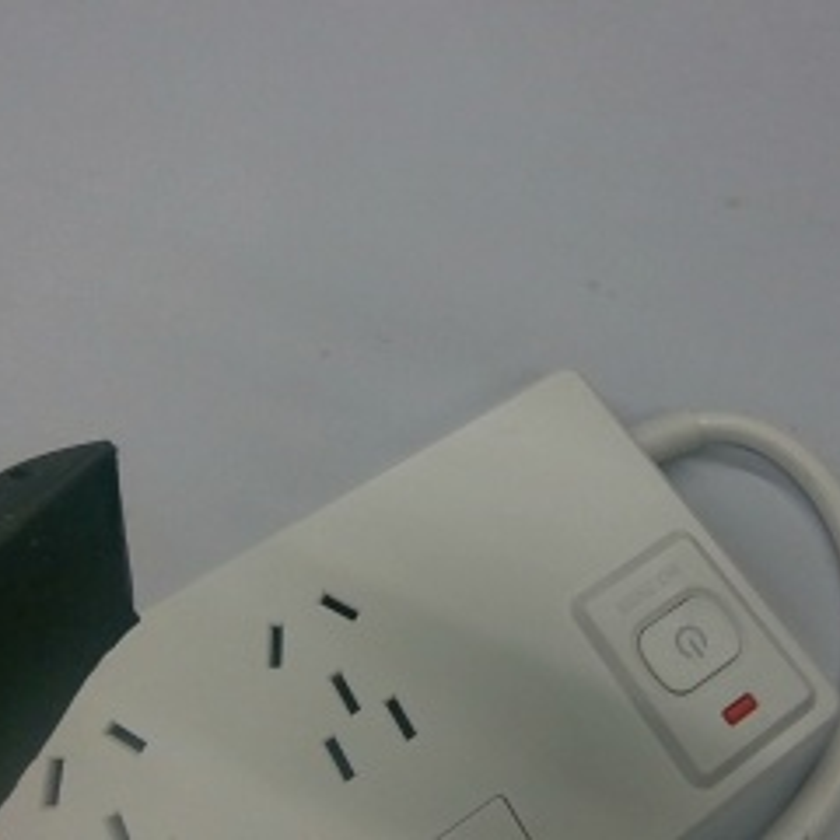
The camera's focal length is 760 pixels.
Prompt: After mirroring the image left-to-right, would the power button seen at (687, 638) sit to the left or right of the power strip?
a. left b. right
Response: a.

Prompt: After a quarter turn to the left, which edge would the power button seen at (687, 638) be closer to, the top or bottom?
a. bottom b. top
Response: b.

